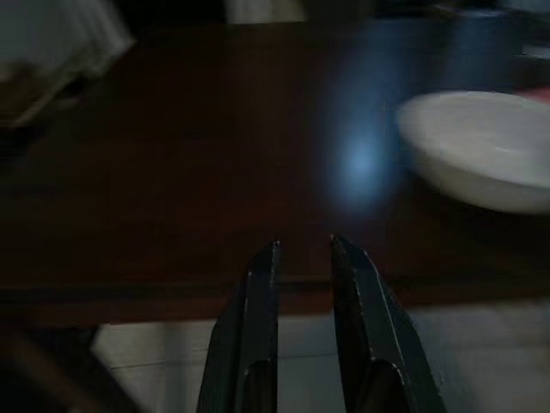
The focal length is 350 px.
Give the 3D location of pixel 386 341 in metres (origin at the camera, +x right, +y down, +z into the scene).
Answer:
(0.021, 0.026, 0.068)

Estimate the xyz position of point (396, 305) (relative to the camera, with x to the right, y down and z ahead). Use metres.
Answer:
(0.026, 0.022, 0.076)

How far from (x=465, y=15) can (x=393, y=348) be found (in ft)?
3.354

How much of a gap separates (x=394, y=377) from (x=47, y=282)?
0.239 m

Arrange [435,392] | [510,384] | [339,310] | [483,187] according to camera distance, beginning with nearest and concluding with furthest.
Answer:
[435,392] < [339,310] < [483,187] < [510,384]

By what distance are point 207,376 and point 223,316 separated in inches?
0.59

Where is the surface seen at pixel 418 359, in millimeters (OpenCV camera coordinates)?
(27, 29, 66)

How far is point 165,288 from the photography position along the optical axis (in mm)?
225

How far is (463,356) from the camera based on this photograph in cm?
89.4

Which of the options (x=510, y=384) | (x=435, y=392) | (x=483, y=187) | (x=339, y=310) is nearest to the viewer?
(x=435, y=392)

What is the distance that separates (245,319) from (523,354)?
1094 mm

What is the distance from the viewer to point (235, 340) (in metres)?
0.070

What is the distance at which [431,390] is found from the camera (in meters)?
0.060

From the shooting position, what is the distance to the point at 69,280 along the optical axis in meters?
0.229

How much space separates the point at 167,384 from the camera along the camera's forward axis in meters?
0.847

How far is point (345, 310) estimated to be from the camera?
0.083 meters

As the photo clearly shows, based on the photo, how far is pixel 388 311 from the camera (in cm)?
7.4

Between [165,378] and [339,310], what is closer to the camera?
[339,310]

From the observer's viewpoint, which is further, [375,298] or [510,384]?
[510,384]

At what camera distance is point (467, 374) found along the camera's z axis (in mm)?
854

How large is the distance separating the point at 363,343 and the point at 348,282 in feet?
0.057

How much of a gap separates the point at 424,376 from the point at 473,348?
103.8cm

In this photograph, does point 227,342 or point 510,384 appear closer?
point 227,342
